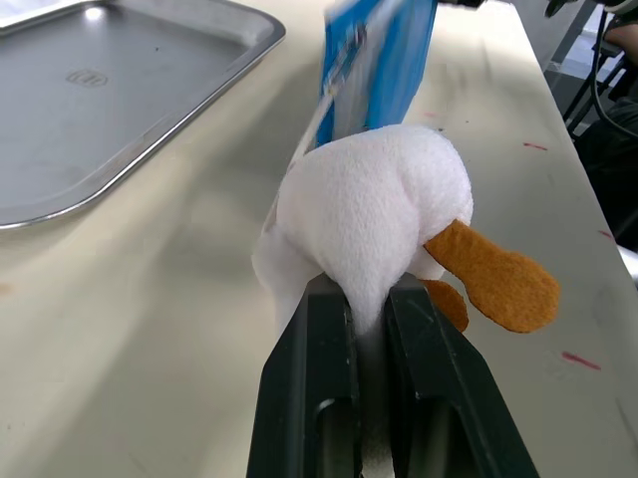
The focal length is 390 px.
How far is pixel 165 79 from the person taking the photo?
294 millimetres

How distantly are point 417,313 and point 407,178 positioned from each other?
0.031m

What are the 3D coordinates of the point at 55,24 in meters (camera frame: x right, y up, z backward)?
(-0.227, 0.185, -0.332)

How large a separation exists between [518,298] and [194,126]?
22.2 cm

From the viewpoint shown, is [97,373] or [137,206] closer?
[97,373]

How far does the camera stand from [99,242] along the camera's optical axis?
0.176m

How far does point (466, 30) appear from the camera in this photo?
51.1 centimetres

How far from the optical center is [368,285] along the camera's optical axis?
77 mm

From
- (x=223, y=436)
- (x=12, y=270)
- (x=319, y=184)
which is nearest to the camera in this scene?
(x=319, y=184)

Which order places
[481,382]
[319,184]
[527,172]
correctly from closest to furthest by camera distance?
[481,382] < [319,184] < [527,172]

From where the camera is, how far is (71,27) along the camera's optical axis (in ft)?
1.091

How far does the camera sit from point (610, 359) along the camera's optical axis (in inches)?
7.27

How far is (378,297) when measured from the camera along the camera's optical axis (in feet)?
0.252

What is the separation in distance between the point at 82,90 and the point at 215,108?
92 mm

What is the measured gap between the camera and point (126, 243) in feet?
0.583

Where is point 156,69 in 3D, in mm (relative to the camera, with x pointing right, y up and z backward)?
(-128, 133, -302)

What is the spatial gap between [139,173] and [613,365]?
255 mm

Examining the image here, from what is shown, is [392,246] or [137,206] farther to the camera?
[137,206]

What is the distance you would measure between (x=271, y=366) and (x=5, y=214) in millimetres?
151

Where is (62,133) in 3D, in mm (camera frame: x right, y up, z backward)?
(-152, 62, -228)

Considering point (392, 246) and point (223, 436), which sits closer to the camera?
point (392, 246)

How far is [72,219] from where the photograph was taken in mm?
177

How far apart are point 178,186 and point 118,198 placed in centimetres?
3.0
